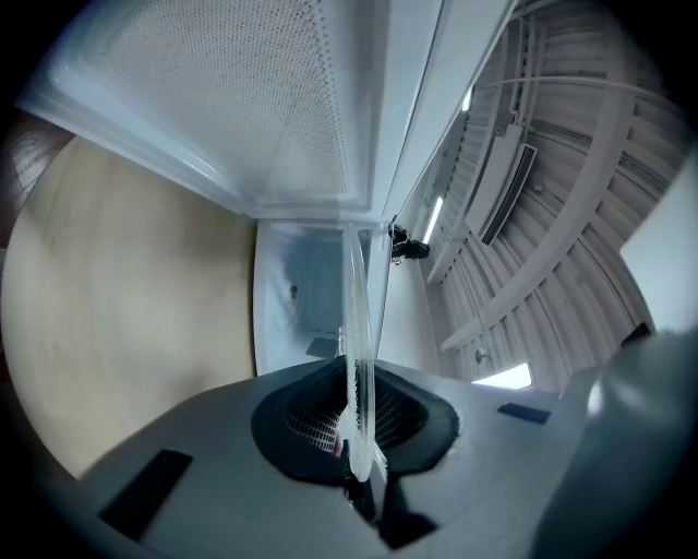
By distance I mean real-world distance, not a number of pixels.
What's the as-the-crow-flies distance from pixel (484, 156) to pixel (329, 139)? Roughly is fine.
3076 millimetres

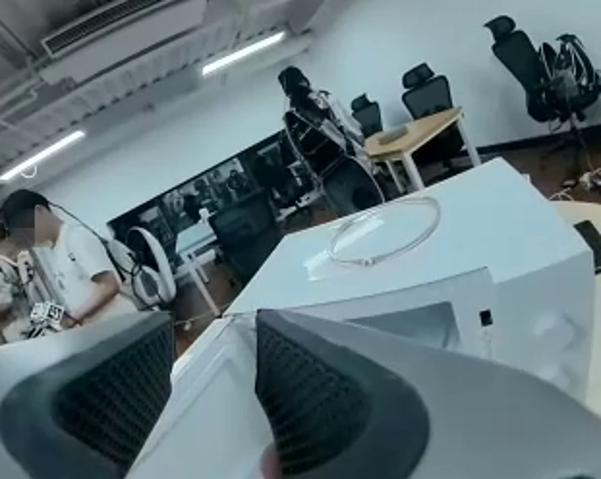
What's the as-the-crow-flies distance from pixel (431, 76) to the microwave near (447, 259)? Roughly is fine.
2944 millimetres

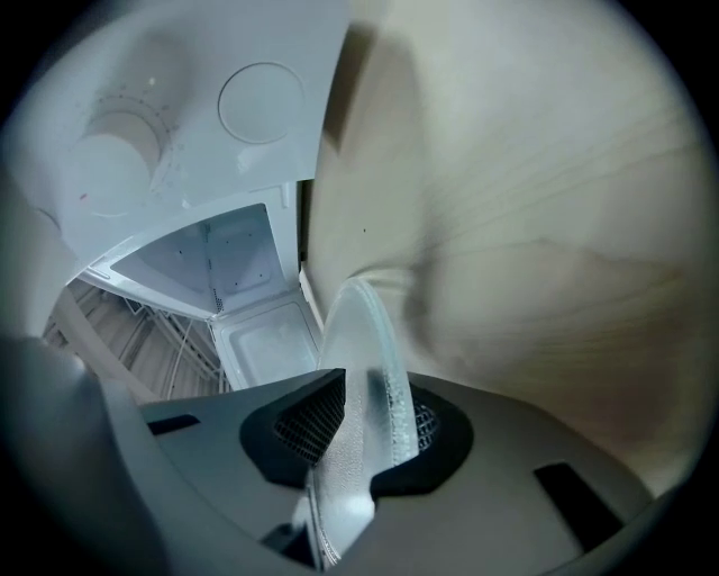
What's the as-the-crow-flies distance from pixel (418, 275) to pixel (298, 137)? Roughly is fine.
92 millimetres

